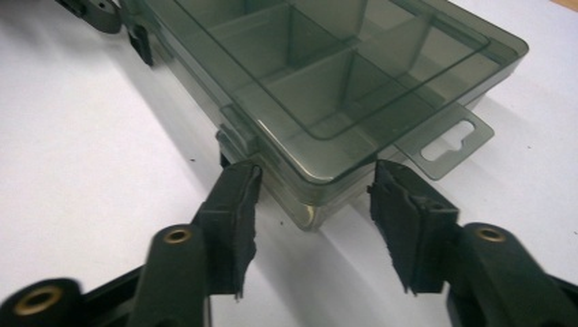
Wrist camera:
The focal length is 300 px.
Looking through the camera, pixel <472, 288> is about 6 cm away.
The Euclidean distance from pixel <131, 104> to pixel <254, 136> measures 10 cm.
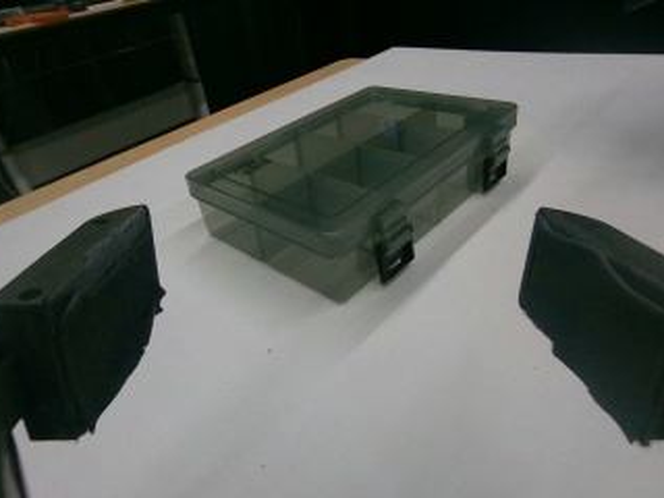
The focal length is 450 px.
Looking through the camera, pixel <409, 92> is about 37 cm away.
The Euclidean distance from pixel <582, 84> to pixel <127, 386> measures 51 cm.
